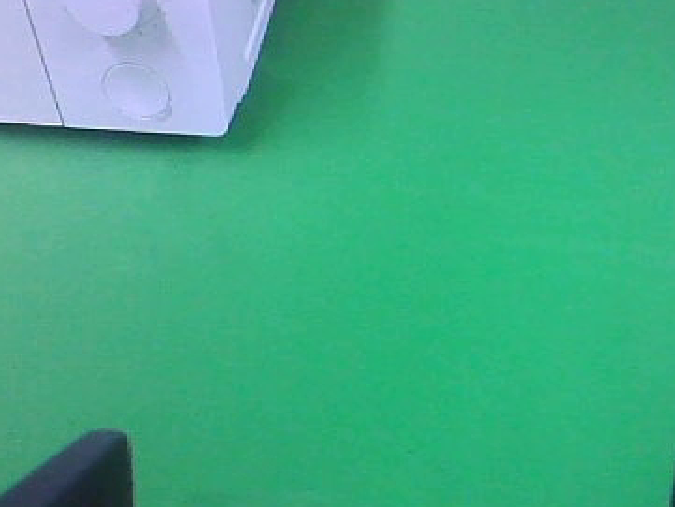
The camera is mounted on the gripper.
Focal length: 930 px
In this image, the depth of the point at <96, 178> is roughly 53.0 cm.
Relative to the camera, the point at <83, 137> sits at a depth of 55.4 cm.
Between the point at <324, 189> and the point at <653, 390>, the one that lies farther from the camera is the point at <324, 189>.
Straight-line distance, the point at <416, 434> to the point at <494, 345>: 6.3 cm.
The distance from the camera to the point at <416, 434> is 41.0 cm.
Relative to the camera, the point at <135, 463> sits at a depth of 40.5 cm.
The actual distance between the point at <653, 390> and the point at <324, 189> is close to 20.5 cm.
